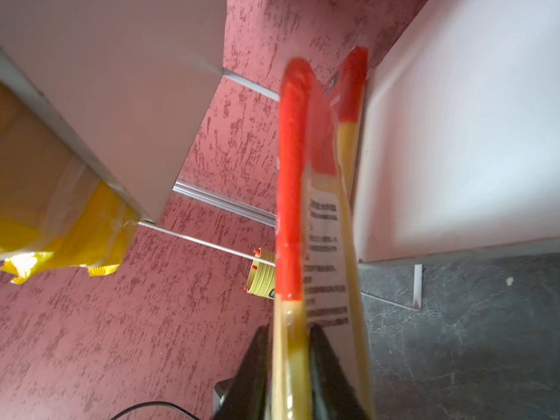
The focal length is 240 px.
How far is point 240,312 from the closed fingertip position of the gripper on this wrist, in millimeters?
773

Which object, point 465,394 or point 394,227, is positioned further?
point 465,394

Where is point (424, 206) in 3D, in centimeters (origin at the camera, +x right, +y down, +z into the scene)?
(7.6, -0.2, 12.3)

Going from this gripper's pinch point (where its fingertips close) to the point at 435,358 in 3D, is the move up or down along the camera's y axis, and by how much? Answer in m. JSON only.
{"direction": "down", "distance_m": 0.104}

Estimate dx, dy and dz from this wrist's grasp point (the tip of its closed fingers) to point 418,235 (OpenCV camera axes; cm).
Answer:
(7.1, -3.6, 2.6)

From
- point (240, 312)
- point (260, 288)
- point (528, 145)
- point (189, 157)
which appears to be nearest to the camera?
point (528, 145)

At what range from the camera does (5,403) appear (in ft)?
1.918

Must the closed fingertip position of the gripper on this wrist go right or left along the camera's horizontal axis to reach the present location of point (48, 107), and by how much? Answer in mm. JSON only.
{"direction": "left", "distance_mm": 81}

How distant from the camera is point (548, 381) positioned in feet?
0.569

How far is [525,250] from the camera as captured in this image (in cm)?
8.1

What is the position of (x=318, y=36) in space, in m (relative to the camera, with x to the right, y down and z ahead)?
(0.061, -0.254, 0.362)

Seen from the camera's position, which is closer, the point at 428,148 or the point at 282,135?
the point at 282,135

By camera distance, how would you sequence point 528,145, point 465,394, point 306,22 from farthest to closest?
point 306,22
point 465,394
point 528,145

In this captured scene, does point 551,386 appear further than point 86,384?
No

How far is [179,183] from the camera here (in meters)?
0.870

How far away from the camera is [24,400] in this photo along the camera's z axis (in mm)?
595

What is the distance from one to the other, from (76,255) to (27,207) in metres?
0.059

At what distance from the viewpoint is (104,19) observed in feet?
0.300

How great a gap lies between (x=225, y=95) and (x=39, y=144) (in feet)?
1.470

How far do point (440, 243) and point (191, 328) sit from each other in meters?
0.800

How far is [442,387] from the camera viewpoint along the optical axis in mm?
244

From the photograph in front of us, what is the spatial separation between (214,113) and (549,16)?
54.5 centimetres

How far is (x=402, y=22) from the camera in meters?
0.325

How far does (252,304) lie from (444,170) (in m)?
0.799

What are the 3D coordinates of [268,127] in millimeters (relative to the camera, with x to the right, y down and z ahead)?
(-27, -180, 547)

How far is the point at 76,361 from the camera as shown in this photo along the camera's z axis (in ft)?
2.118

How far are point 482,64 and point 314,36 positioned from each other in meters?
0.316
